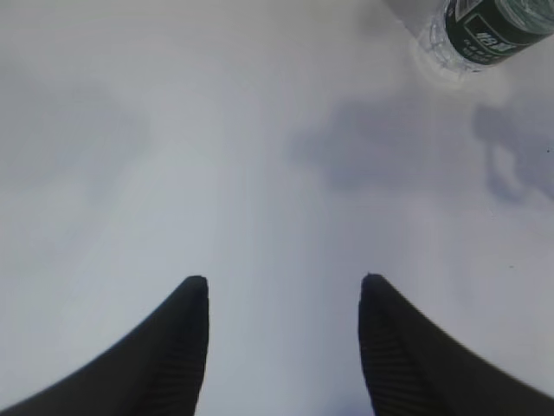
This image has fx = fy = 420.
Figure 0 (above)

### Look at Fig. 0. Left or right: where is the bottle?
Right.

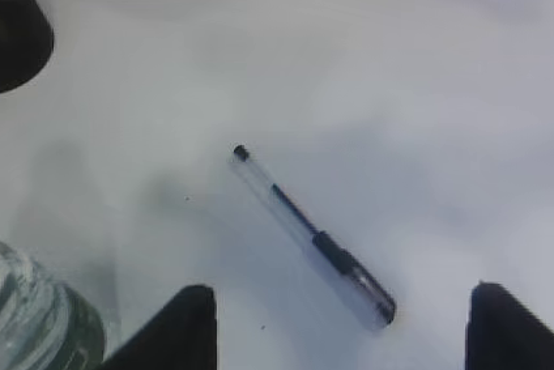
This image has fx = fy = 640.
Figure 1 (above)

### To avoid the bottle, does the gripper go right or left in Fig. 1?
Right.

